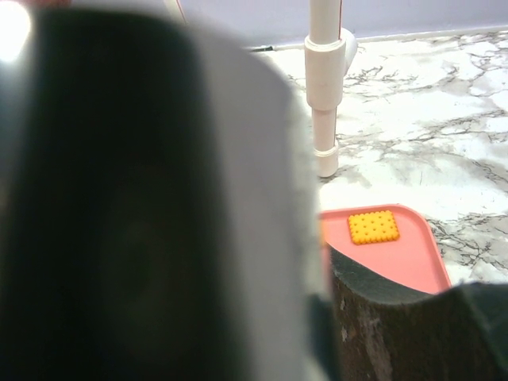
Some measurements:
real length of the yellow biscuit seen at <369, 228> in cm? Tell me briefly.
=> I'd put the yellow biscuit seen at <369, 228> at 4.7 centimeters.
I want to know how far the yellow biscuit seen at <369, 228> is from the camera. Measure in cm. Tell me briefly.
=> It's about 32.6 centimeters away.
Can you tell whether the yellow biscuit seen at <369, 228> is broader than 1 centimeter? True or false?
=> true
